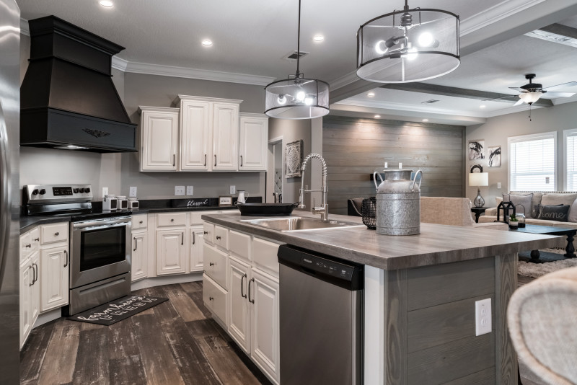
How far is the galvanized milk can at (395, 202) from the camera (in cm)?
172.8
